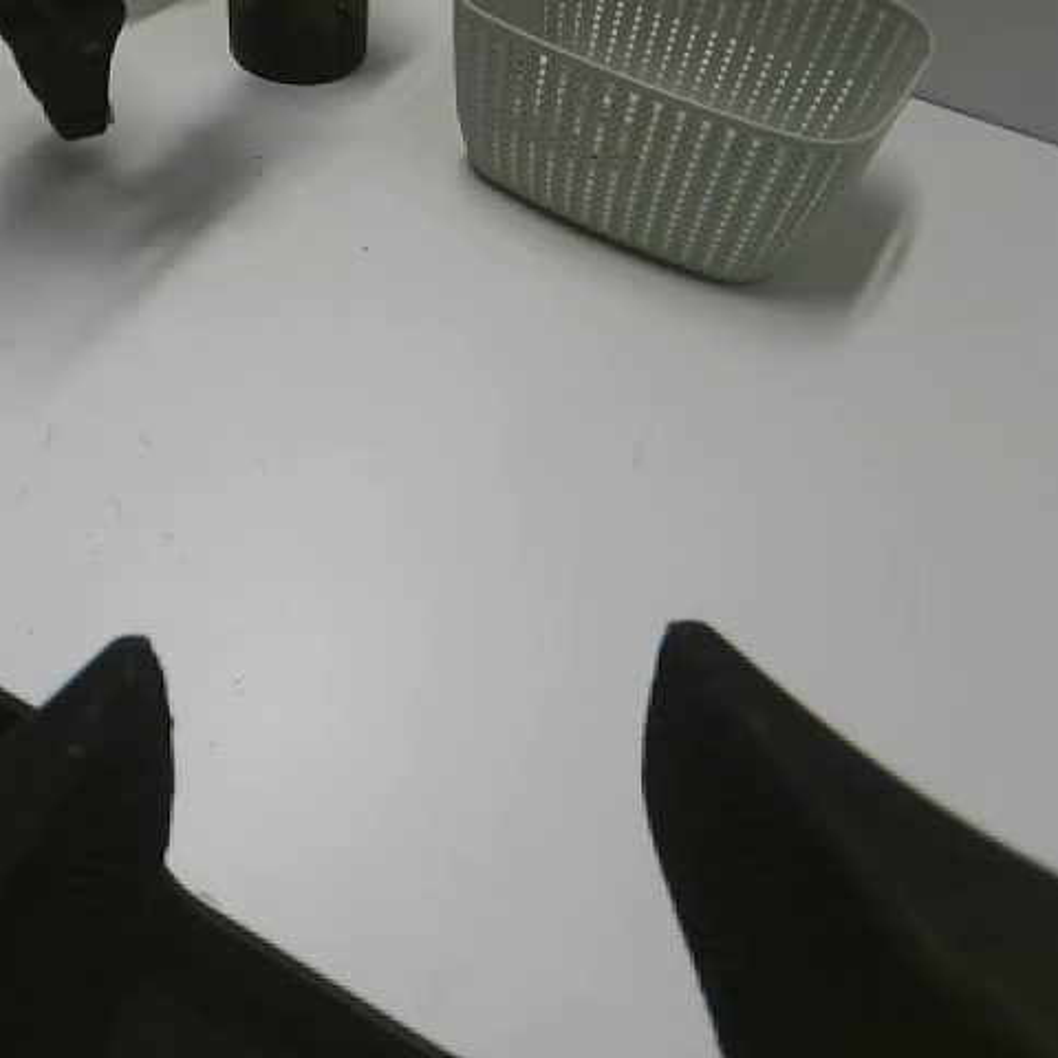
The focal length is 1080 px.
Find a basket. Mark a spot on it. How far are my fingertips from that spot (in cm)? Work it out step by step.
Where the fingertips would meet: at (415, 715), depth ≈ 12.1 cm
Basket: at (686, 122), depth ≈ 45.4 cm
Forward = object depth − fingertip depth = 45.4 − 12.1 = 33.3 cm
Right of the fingertips ≈ 11.0 cm
Down from the fingertips ≈ -17.9 cm
Total distance = √(forward² + right² + down²) = √(33.3² + 11.0² + (-17.9)²) = 39.4 cm
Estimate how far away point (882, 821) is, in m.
0.081
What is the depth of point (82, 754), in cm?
9.1
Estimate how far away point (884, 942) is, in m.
0.068
